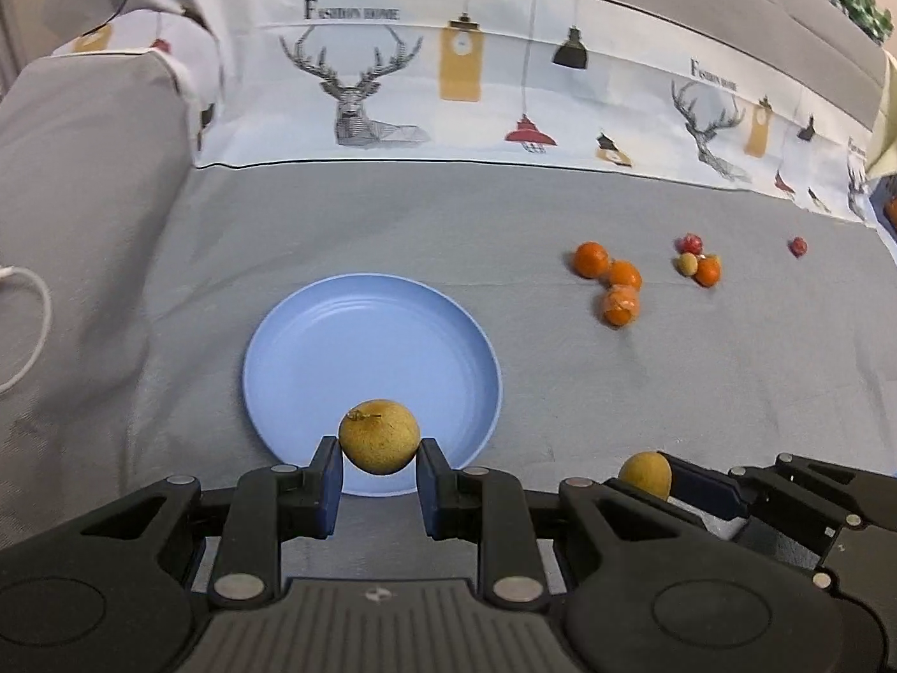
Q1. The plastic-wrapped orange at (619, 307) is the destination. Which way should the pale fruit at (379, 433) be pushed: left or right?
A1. Right.

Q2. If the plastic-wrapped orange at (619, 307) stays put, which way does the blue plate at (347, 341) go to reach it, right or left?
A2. Right.

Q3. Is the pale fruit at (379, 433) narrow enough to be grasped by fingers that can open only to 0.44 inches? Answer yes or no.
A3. No.

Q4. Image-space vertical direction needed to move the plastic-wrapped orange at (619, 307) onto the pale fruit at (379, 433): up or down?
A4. Down.

